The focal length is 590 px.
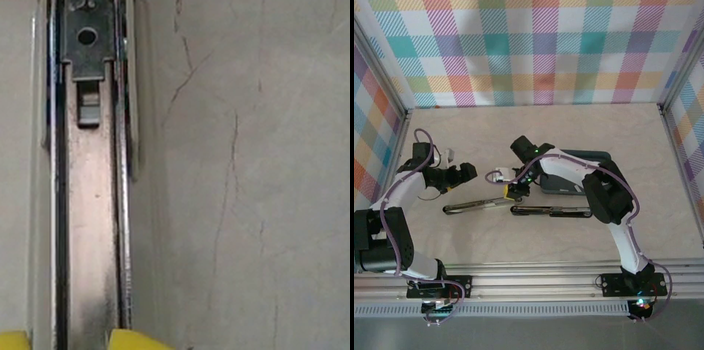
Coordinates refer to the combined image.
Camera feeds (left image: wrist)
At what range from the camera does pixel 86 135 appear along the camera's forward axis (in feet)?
0.40

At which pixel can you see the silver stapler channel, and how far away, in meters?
[86,207], 0.119 meters

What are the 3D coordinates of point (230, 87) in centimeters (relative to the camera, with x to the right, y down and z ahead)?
(1.4, -2.2, 15.5)

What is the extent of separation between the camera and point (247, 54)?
0.16 m

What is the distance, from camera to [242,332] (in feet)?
0.47

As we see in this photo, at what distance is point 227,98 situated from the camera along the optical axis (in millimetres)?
155

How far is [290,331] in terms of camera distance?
14.4 centimetres

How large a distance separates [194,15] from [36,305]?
0.09 m

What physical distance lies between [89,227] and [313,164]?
6.2 cm

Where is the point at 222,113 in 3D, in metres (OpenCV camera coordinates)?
(0.012, -0.016, 0.154)

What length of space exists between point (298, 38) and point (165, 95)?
3.7cm

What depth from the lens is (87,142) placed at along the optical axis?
4.84 inches

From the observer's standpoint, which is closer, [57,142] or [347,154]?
[57,142]

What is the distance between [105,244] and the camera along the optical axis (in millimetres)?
117

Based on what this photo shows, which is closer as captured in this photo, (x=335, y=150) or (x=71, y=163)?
(x=71, y=163)

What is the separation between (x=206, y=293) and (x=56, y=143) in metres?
0.05

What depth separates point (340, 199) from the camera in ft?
0.49
